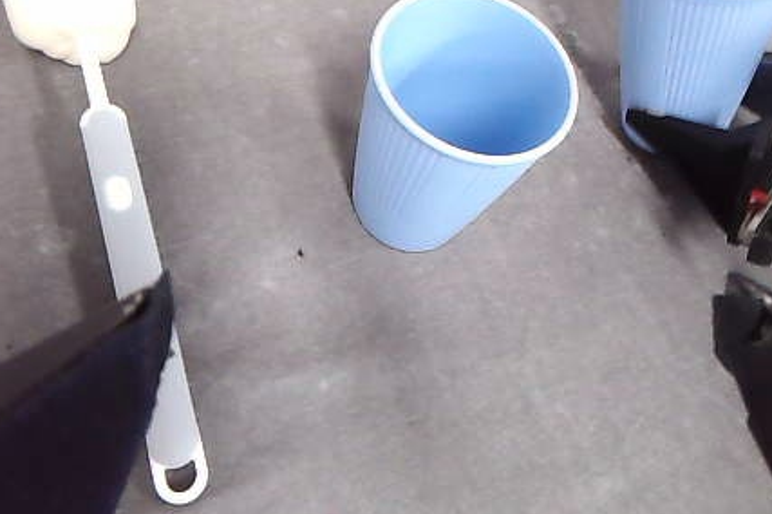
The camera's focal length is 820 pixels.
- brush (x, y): <111, 194>
